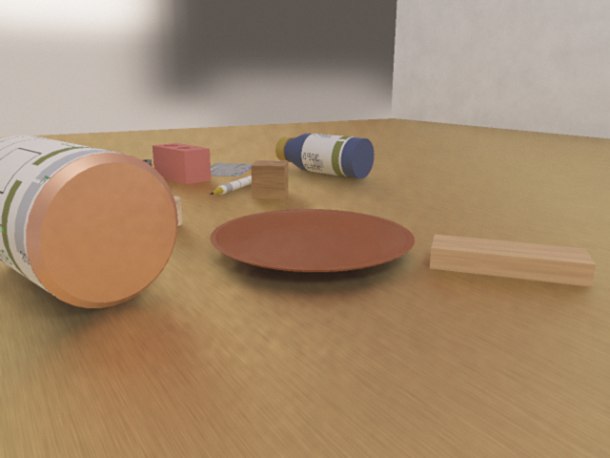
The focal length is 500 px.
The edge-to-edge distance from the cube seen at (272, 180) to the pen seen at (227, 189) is 2.0 centimeters.
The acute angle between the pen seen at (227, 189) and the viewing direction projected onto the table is 23°.
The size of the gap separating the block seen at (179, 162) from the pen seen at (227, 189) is 4.4 centimeters.
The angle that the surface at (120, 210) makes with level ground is 90°.
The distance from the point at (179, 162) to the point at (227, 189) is 7.8 centimeters.
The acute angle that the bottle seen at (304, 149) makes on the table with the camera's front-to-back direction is 51°.
